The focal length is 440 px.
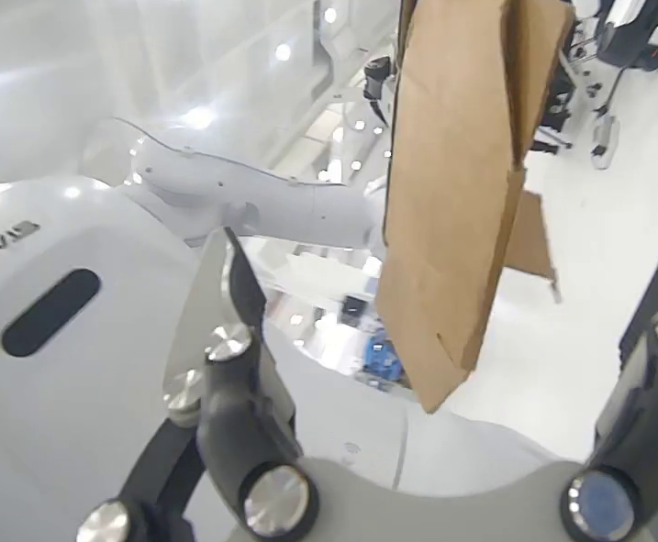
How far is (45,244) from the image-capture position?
0.337m

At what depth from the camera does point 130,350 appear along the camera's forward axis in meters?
0.347

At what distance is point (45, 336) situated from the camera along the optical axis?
32.3 centimetres

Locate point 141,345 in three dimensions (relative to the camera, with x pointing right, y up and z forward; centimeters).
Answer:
(-13.0, -5.1, 35.3)

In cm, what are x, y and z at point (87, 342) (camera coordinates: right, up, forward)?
(-15.9, -4.6, 33.6)

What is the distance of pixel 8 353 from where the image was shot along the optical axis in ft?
1.018

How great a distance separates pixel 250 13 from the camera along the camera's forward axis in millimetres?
4835

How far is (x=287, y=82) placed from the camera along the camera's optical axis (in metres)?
5.888

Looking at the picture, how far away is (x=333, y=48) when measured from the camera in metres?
6.134

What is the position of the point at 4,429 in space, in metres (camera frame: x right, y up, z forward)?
(-0.188, -0.091, 0.301)

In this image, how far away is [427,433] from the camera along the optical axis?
37.6cm

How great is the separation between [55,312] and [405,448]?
0.877 feet

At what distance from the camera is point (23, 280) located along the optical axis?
0.323 m
